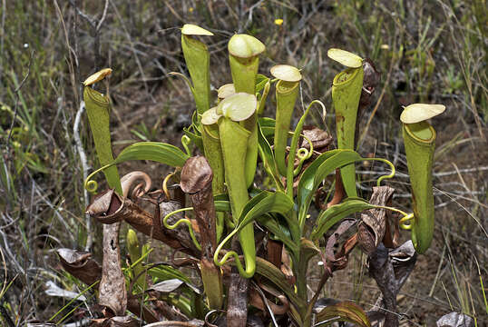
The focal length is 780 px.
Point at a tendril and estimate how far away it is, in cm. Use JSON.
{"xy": [229, 255], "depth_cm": 79.0}
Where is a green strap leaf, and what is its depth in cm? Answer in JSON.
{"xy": [248, 218], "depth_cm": 78.1}
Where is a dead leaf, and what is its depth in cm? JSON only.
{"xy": [201, 200], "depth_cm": 80.6}
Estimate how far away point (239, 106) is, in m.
0.747
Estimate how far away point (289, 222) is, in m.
0.858
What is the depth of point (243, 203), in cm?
81.0
